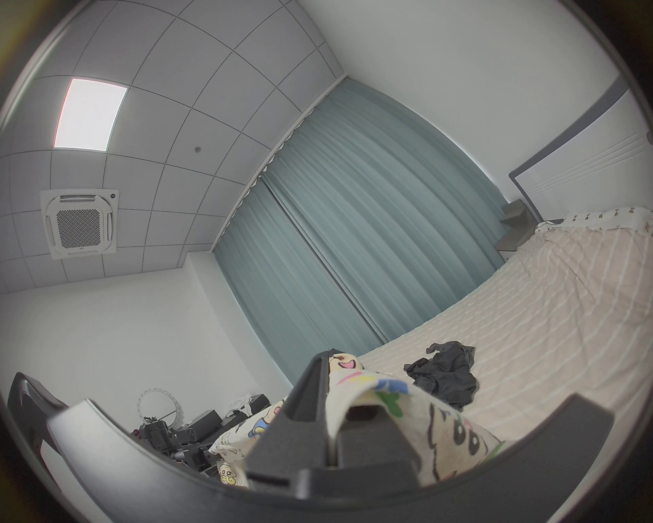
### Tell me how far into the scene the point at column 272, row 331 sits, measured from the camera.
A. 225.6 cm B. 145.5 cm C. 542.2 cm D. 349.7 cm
A.

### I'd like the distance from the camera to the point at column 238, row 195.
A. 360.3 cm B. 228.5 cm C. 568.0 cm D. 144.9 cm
B.

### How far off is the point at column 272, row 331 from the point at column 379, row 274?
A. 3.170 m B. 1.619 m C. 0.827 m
B.

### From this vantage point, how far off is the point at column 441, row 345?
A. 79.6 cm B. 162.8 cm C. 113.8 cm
A.

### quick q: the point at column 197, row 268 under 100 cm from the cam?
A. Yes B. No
B.

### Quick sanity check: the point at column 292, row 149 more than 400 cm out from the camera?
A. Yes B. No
B.

